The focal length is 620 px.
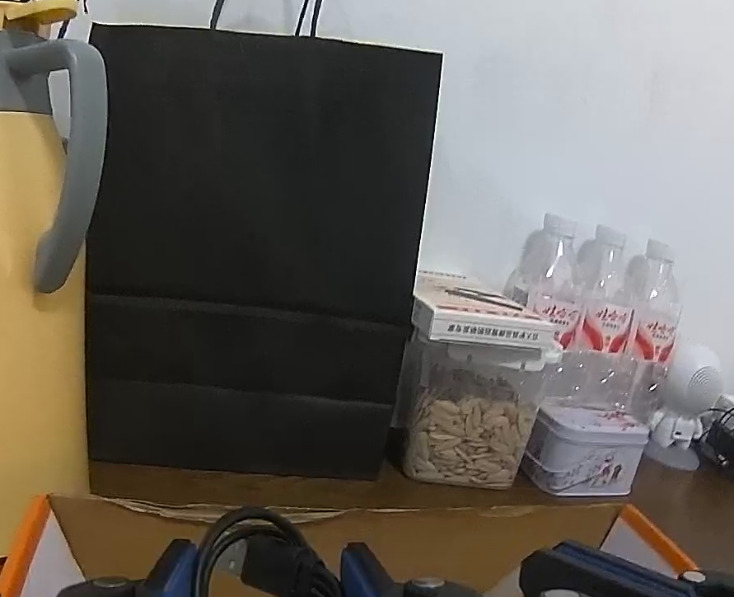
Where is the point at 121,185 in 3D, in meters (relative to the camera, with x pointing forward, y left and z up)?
(0.408, 0.170, 0.085)

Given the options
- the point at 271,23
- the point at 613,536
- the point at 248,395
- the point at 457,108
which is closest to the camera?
the point at 613,536

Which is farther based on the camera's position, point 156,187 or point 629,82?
point 629,82

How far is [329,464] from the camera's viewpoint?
0.47 m

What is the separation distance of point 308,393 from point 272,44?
0.848ft

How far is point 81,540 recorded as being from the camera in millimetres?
256

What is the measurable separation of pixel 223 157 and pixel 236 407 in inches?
7.22

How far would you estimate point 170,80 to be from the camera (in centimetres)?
40.4

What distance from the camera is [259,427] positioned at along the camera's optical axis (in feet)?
1.48

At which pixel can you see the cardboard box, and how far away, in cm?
[342, 526], 29.1 cm

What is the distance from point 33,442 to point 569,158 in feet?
1.74

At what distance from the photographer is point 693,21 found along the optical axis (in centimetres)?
57.8

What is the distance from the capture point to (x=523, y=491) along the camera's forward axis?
1.626 feet

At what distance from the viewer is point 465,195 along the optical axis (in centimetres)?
57.1

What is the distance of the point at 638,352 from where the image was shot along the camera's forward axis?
581 mm

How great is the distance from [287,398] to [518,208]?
0.970ft

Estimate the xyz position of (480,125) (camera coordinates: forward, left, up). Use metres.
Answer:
(0.560, -0.109, 0.164)

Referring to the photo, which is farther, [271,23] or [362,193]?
[271,23]
